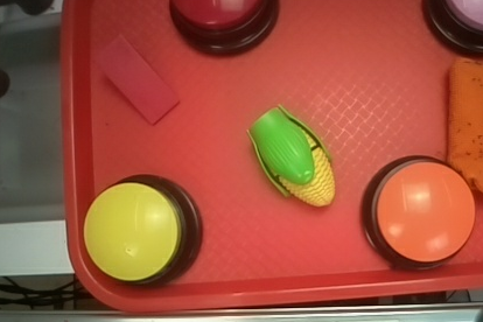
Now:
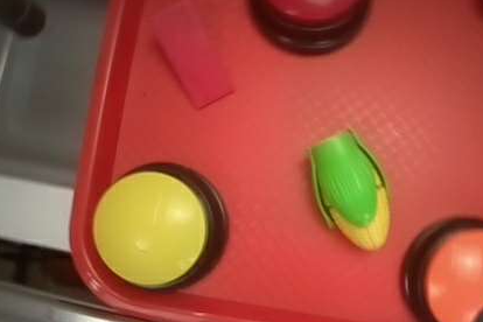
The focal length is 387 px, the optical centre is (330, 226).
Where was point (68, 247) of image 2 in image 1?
[71, 267]
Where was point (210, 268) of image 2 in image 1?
[193, 257]
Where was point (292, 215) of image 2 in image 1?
[253, 194]
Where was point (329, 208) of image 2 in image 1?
[277, 177]
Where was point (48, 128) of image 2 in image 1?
[35, 173]
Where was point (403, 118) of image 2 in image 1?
[329, 87]
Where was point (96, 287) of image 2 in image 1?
[99, 293]
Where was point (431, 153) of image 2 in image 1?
[362, 110]
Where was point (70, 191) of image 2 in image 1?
[63, 221]
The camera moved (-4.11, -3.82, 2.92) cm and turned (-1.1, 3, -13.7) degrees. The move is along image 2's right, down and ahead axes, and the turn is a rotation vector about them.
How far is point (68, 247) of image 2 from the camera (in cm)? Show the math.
In image 1: (71, 267)
Lens distortion: too large to triangulate
Depth by eye ≈ 25.3 cm
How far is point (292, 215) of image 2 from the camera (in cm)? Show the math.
In image 1: (253, 194)
Lens distortion: small
With the camera's turn undone = (253, 194) rotated by (1.1, -3, 13.7) degrees = (243, 166)
Parallax in x = 243 − 292 = -49 px
Pixels from centre = 243 − 330 = -87 px
Depth = (focal length × move right − pixels from centre × move ahead) / parallax = (387 × (-4.11) − (-87) × 2.92) / (-49) = (-1590.57 − (-254.04)) / (-49) = -1336.53 / (-49) = 27.3 cm
